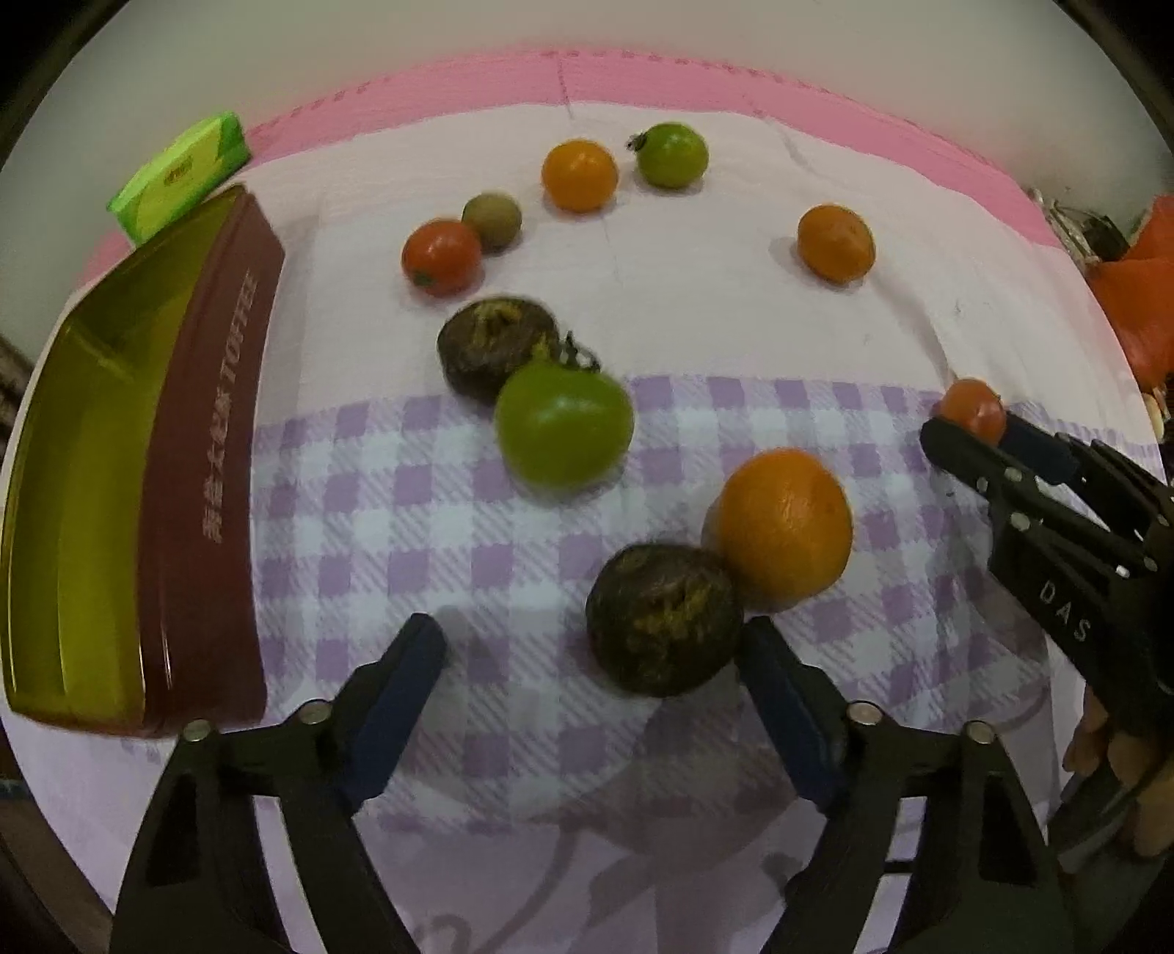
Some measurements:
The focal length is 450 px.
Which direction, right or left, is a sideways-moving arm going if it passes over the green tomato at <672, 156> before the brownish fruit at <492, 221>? left
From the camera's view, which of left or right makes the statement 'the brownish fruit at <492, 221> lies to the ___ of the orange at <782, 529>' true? left
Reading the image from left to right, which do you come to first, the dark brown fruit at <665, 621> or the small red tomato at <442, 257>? the small red tomato
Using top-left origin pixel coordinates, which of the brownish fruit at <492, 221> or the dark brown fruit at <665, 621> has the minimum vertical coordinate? the brownish fruit
